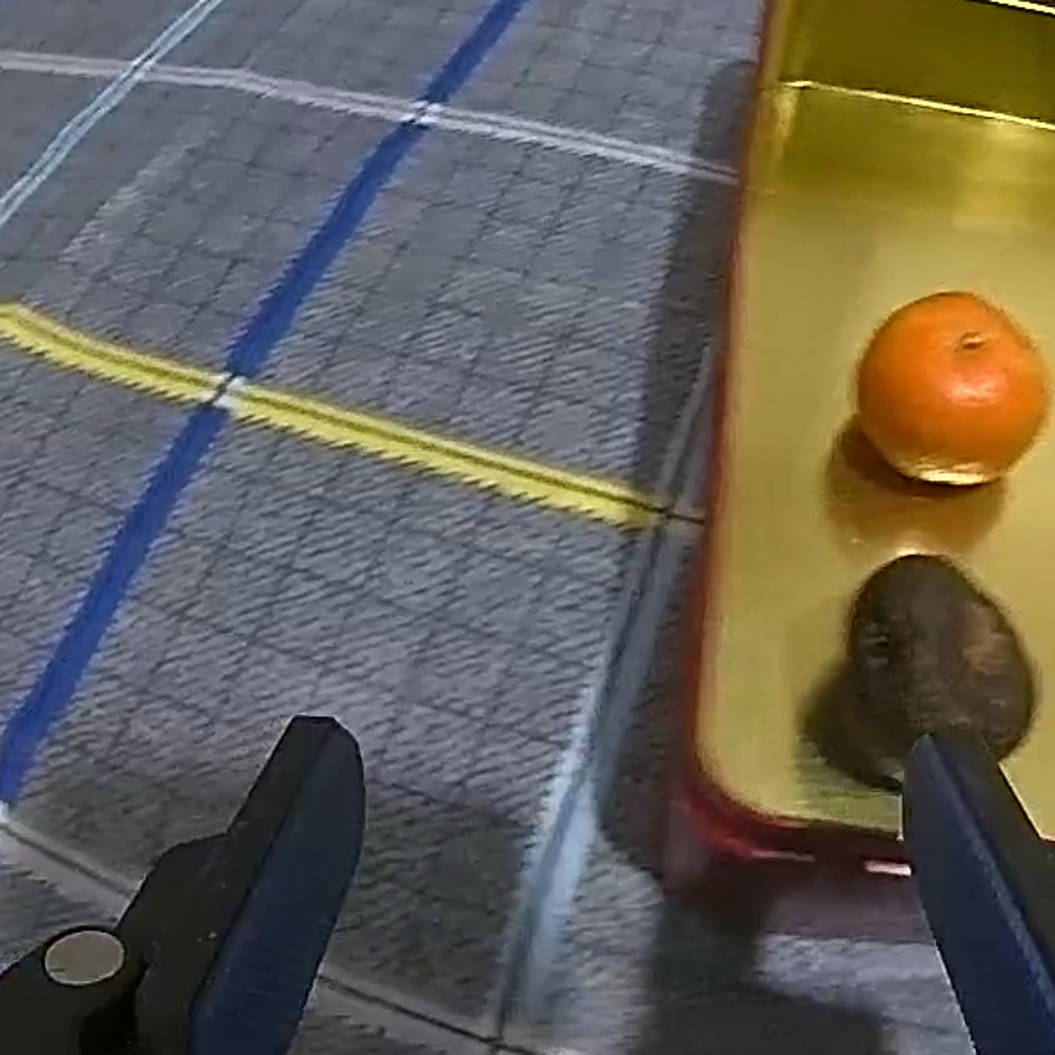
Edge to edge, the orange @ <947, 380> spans 3.8 cm.
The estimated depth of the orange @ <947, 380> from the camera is 20.7 cm.
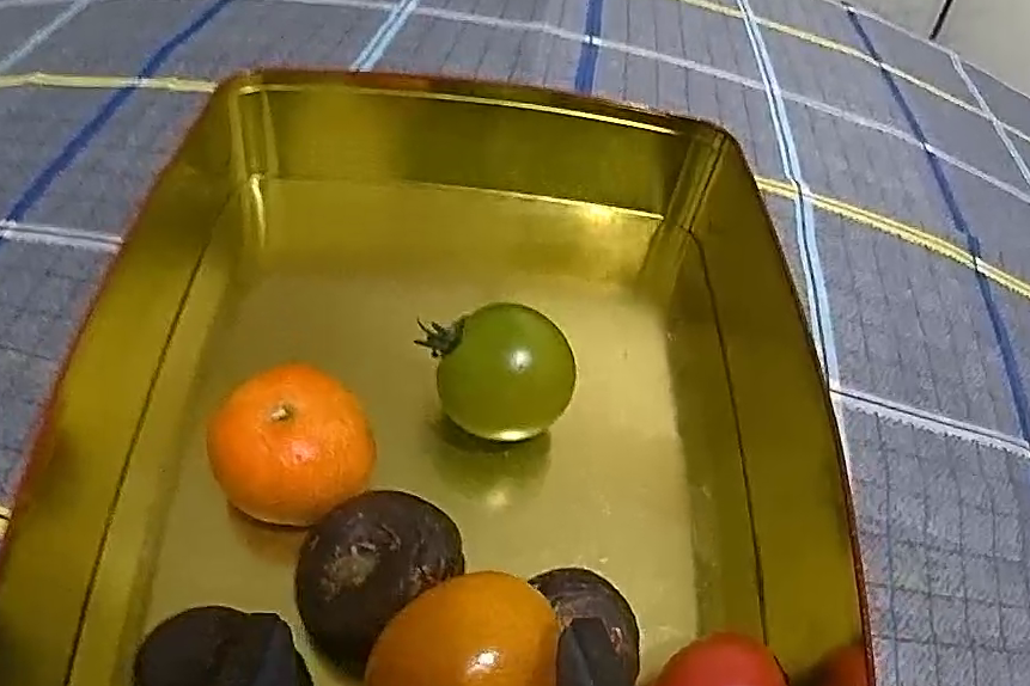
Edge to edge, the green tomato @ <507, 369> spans 3.6 cm.
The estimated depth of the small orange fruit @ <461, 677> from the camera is 12.1 cm.
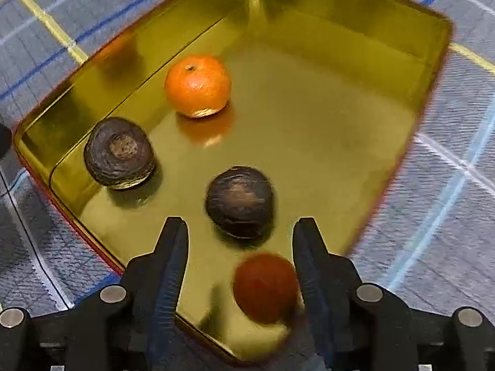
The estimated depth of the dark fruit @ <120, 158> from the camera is 18.1 cm.
